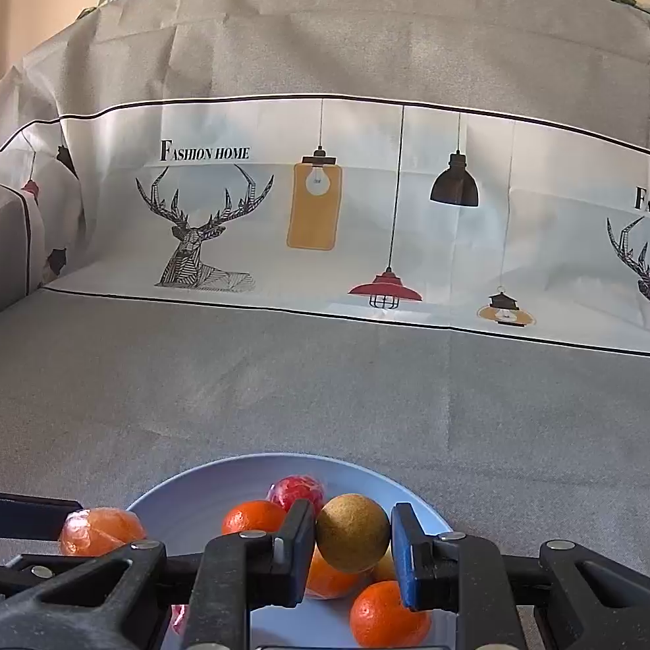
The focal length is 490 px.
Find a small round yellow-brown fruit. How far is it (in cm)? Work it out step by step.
Position in the image: (352, 531)
Edge pixels: (352, 494), (352, 573)
Apparent size = 573 − 494 = 79 px
Physical size ≈ 2.3 cm
Depth = focal length × physical size ÷ apparent size = 490 × 2.3 ÷ 79 = 14.3 cm
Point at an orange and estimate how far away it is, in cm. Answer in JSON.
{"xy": [382, 623], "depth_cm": 20.8}
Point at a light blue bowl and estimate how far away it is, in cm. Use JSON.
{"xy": [184, 510], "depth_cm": 27.4}
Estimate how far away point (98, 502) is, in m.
0.287
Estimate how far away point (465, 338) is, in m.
0.487
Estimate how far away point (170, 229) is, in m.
0.601
